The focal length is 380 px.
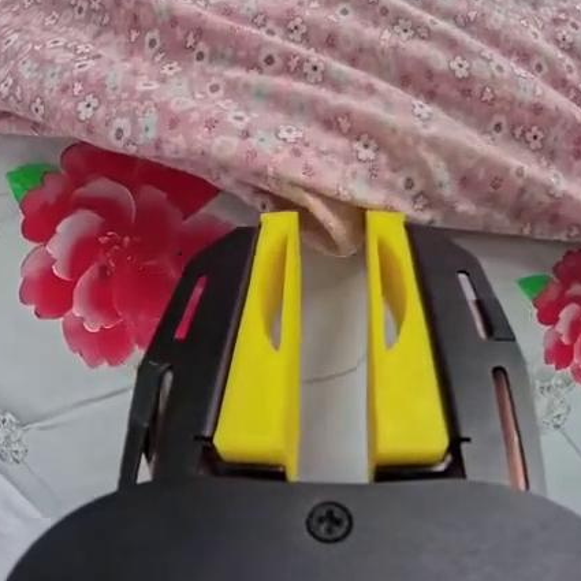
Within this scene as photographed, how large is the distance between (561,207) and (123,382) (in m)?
0.256

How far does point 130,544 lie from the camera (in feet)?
0.158

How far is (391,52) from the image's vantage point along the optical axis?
0.174 meters

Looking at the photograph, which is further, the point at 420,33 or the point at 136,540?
the point at 420,33

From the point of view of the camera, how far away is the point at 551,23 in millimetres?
180

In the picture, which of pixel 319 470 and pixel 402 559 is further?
pixel 319 470

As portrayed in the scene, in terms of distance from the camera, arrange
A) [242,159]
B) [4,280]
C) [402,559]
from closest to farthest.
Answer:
[402,559] < [242,159] < [4,280]

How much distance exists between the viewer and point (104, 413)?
7.74 inches

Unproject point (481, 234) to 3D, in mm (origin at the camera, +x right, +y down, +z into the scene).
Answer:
(108, -29, 200)

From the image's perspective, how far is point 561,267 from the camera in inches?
7.84

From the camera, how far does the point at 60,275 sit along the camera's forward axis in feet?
0.664

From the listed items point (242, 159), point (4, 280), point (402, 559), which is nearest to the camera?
point (402, 559)

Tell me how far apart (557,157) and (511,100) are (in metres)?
0.044

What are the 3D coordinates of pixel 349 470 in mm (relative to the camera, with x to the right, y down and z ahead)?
(30, 97, 196)

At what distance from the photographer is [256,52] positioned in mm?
169

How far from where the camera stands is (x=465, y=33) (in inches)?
6.95

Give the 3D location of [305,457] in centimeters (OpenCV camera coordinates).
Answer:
(0.7, 8.9, 19.8)

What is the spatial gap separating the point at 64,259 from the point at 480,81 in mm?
255

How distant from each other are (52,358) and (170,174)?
126 mm

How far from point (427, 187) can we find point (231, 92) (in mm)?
107

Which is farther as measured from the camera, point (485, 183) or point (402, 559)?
point (485, 183)

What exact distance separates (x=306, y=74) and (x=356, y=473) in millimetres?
208

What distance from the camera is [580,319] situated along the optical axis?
19.8 cm
